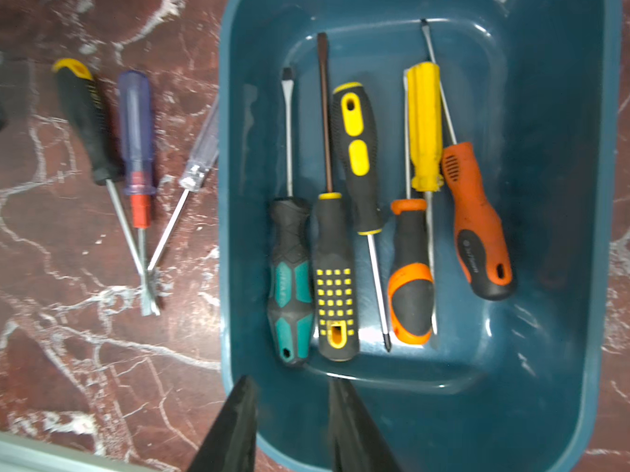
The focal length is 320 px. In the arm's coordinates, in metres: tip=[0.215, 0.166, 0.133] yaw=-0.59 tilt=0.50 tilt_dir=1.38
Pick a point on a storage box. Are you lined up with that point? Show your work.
Storage box: pixel (553, 401)
Where the gripper would land: (324, 304)
Gap right in the picture ≈ 0.107 m
Gap up in the picture ≈ -0.028 m
Picture right, in the arm's axes = (cos(yaw), sin(yaw)) = (cos(-0.59), sin(-0.59)) = (0.831, -0.556)
Picture up, in the arm's axes = (-sin(yaw), cos(yaw)) = (0.556, 0.831)
Move = gap right · picture right + gap up · picture up = 0.107 · (0.831, -0.556) + (-0.028) · (0.556, 0.831) = (0.073, -0.083) m
Target = tip + move = (0.215, 0.166) + (0.073, -0.083) = (0.288, 0.083) m
Length of the move = √(0.073² + (-0.083)²) = 0.111 m
Lined up (within 0.02 m)? 0.111 ≥ 0.02, so no
